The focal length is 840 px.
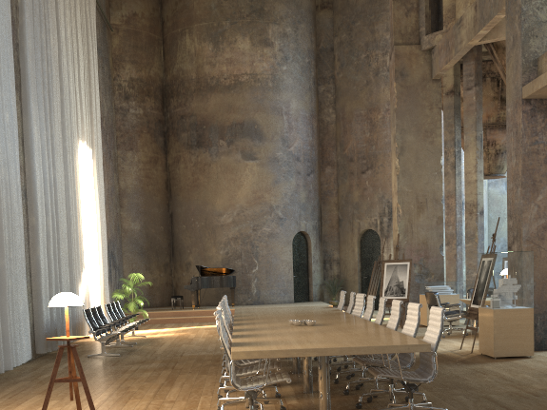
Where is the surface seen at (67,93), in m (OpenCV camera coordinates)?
(-4.28, -2.26, 18.02)

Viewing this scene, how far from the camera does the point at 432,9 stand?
21.6 m

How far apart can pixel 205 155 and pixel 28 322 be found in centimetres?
1377

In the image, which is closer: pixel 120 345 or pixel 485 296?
pixel 120 345

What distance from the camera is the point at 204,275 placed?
1002 inches

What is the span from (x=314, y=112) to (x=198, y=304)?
7.57 metres

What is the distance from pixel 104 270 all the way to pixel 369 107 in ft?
34.6

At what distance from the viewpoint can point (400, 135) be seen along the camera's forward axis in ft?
65.9

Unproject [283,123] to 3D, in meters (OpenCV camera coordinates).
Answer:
(0.33, -2.49, 26.85)

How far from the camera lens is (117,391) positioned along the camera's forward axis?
9.87 metres

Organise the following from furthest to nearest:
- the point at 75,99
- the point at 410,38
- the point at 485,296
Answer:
the point at 485,296 > the point at 410,38 > the point at 75,99

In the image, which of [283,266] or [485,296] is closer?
[283,266]

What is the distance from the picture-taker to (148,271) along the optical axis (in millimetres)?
26732

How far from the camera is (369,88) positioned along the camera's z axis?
27.3 meters

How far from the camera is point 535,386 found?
910 cm

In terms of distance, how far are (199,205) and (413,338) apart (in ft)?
65.1

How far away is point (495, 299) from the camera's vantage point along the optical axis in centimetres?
2631

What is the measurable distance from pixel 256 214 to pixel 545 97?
46.4 feet

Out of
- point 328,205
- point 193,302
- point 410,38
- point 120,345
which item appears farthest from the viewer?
point 328,205

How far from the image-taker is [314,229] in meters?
27.5

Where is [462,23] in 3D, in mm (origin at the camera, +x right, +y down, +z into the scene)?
(3784, -3564, 17543)

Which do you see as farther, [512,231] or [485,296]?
[485,296]

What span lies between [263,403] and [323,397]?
4.42ft
